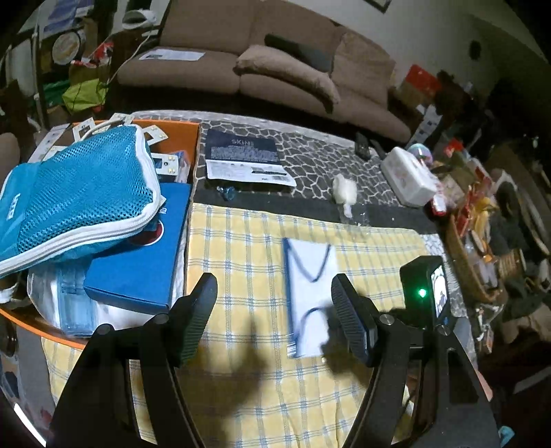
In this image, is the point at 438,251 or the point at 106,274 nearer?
the point at 106,274

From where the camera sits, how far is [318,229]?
0.362m

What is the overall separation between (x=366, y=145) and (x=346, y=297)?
68.3cm

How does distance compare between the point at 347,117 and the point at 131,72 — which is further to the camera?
the point at 347,117

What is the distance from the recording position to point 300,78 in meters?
0.818

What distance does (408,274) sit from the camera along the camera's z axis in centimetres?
15.8

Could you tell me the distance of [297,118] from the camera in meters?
0.993

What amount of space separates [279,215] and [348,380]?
0.279 m

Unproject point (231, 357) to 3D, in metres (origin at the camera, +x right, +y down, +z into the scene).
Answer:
(-0.048, 0.152, 0.202)

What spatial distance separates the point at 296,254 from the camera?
31.6 centimetres

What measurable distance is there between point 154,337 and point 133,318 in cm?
10.7

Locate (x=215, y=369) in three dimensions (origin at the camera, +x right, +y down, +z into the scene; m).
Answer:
(-0.064, 0.162, 0.187)

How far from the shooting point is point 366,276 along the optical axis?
33.6 centimetres

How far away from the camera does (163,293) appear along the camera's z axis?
0.139m

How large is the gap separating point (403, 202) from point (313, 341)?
0.472 meters

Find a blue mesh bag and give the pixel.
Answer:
(79, 196)

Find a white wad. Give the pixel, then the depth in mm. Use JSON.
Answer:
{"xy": [344, 190], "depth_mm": 414}

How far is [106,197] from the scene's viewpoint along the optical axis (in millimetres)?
134

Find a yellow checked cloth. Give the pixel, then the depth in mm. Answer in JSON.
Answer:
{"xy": [241, 248], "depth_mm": 293}

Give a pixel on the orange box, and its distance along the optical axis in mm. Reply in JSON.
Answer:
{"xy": [172, 129], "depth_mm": 269}

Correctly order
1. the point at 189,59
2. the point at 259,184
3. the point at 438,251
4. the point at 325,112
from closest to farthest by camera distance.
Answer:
the point at 259,184 < the point at 438,251 < the point at 189,59 < the point at 325,112

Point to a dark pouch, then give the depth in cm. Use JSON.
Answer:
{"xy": [243, 157], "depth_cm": 40.9}

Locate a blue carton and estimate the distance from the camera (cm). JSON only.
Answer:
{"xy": [145, 258], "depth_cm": 15.2}
